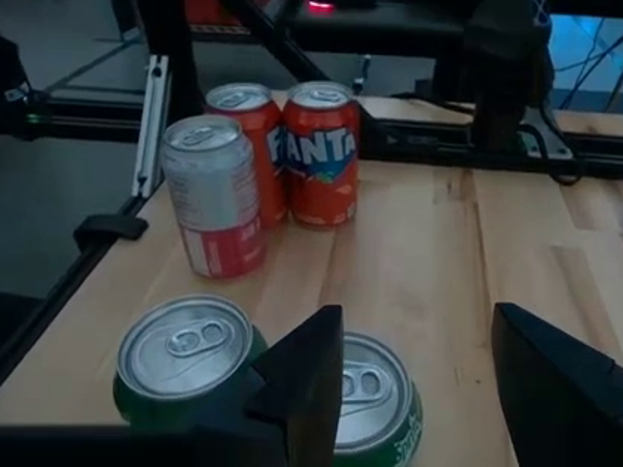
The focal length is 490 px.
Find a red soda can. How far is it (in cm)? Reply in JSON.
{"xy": [243, 101], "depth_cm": 39.5}
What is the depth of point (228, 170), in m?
0.344
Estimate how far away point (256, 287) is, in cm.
40.2
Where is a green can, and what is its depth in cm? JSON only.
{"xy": [194, 342], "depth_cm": 20.1}
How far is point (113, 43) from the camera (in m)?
3.489
